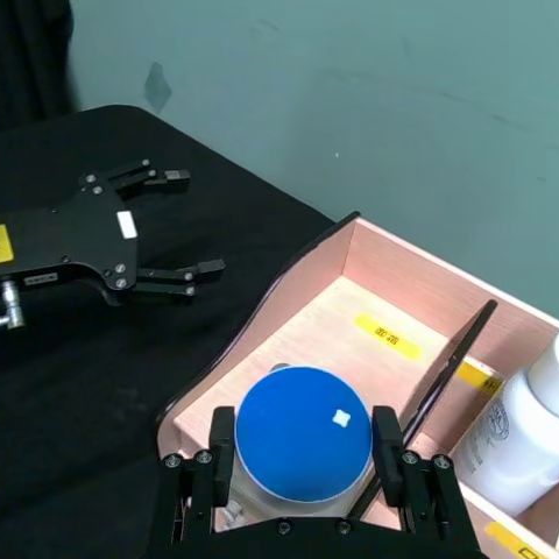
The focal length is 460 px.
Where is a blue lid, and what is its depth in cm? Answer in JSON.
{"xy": [302, 422], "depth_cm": 16.1}
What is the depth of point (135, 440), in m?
0.33
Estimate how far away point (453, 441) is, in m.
0.29
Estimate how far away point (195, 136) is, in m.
0.68
